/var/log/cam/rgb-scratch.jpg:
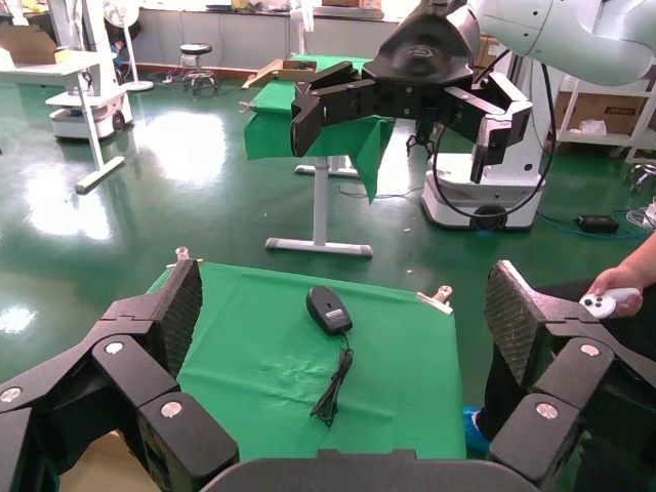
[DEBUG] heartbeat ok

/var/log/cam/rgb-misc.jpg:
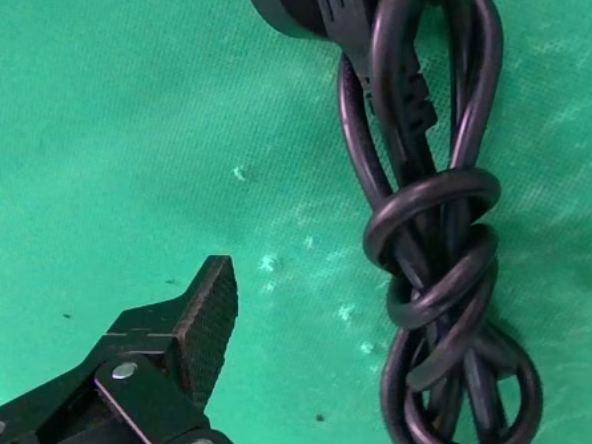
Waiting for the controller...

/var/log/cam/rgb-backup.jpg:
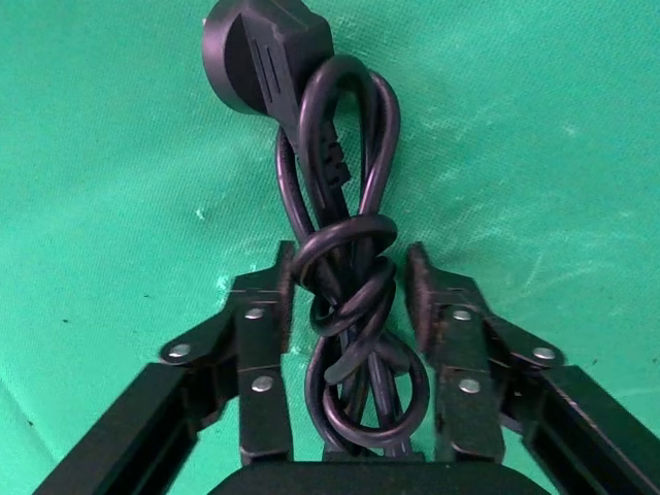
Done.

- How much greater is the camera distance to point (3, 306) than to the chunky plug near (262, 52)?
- Around 0.1 metres
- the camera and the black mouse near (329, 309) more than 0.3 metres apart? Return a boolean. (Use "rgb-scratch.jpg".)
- True
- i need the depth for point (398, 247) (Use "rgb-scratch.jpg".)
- Around 2.4 metres
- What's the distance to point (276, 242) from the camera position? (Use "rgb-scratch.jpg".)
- Around 2.3 metres
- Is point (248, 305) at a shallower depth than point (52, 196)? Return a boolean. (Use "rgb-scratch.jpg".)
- True
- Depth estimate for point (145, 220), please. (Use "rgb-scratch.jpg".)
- Around 2.5 metres
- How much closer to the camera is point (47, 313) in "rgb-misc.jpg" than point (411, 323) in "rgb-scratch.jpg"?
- 0.6 metres
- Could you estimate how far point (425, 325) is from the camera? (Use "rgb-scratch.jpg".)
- Around 0.8 metres
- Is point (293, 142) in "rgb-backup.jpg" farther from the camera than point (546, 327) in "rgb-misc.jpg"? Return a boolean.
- False
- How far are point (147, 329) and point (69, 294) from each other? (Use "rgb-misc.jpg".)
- Around 0.1 metres
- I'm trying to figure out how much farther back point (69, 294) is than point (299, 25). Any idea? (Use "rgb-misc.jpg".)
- Around 0.1 metres
